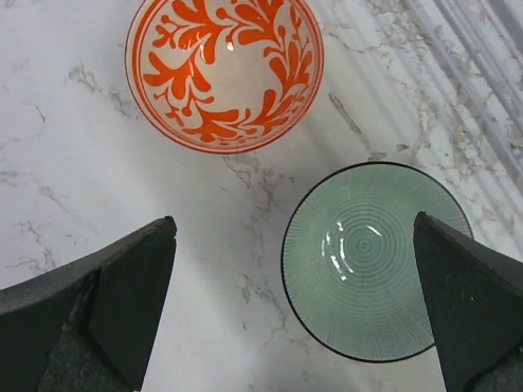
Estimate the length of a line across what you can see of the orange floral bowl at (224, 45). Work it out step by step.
True span ≈ 11.4 cm
Edges: (125, 58), (323, 58)
Span in the image = 323 - 125 = 198 px
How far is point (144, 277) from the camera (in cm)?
11.9
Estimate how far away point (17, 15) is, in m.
0.295
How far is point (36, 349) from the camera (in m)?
0.071
